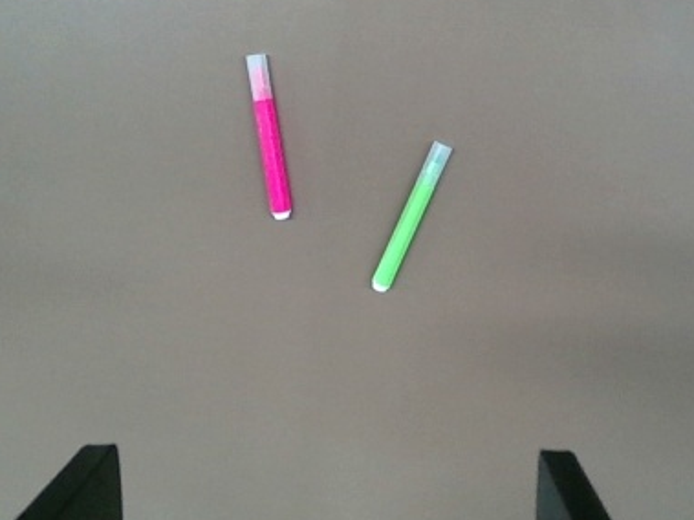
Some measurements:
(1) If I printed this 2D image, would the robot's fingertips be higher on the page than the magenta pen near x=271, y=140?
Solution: No.
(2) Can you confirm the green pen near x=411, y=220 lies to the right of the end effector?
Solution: Yes.
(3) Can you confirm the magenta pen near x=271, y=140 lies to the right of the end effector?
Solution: No.
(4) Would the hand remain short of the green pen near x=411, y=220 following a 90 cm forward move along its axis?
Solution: No.
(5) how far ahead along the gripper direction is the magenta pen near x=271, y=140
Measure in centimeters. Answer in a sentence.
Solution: Ignoring sideways offset, the magenta pen near x=271, y=140 is ahead of the fingertips along the approach axis by 41.1 cm.
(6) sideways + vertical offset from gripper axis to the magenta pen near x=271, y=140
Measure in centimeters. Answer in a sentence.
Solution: The alignment correction needed for the magenta pen near x=271, y=140 in the gripper's own frame is 7.4 cm to the left and 6.8 cm up.
